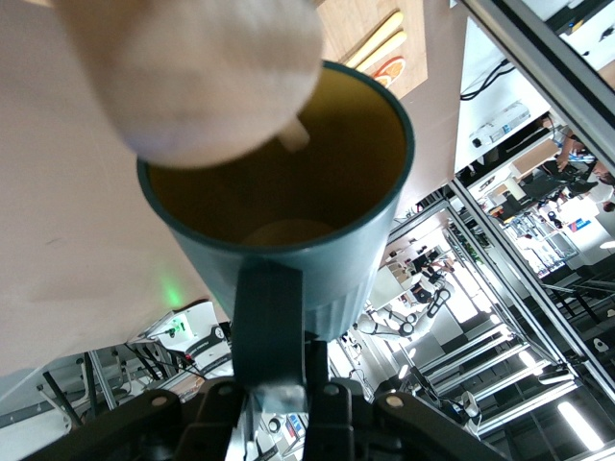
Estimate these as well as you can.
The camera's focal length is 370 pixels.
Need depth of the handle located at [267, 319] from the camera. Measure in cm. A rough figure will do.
9 cm
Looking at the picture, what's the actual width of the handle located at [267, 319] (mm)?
17 mm
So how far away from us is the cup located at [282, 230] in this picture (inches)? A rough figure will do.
8 in
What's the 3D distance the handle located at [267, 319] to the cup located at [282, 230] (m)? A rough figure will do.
0.10 m
